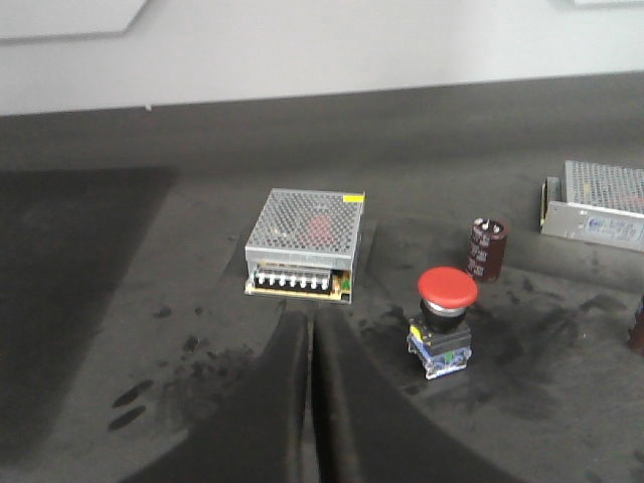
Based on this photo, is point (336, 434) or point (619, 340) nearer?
point (336, 434)

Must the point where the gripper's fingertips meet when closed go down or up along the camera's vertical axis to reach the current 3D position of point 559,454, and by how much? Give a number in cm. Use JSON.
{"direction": "down", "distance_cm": 11.7}

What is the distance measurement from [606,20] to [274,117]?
0.61 m

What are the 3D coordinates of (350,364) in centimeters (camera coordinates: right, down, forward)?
(0.7, 2.6, 9.0)

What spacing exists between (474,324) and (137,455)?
269 mm

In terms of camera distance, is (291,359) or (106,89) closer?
(291,359)

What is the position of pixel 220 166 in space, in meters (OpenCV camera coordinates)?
(-0.120, -0.070, 0.662)

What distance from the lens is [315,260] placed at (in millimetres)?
430

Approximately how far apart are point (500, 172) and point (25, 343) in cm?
53.8

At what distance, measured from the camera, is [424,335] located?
34.8cm

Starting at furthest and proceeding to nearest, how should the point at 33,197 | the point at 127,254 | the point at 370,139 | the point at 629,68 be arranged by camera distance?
the point at 629,68 > the point at 370,139 > the point at 33,197 > the point at 127,254

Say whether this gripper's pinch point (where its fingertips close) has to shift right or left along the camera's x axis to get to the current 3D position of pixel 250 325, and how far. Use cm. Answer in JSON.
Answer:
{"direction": "left", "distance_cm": 5.1}

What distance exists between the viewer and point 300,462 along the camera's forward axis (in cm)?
6.5

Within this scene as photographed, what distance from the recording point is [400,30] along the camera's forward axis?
0.84 m

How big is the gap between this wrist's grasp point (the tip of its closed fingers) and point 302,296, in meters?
0.32

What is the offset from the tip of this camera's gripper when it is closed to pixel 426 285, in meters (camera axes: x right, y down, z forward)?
(0.078, 0.015, 0.218)

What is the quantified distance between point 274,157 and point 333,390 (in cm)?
61.0

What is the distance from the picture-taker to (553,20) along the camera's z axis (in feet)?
2.83

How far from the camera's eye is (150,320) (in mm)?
427

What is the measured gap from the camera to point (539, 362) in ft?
1.23

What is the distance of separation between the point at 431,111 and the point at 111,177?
490 millimetres

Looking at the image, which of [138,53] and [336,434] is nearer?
[336,434]

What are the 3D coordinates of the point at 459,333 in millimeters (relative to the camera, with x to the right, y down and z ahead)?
(104, 80, 350)

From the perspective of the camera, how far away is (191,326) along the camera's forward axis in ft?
1.37

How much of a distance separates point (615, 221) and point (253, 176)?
0.40 meters

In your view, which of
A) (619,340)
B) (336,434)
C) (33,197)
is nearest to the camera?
(336,434)

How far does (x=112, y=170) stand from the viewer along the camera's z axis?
2.186 ft
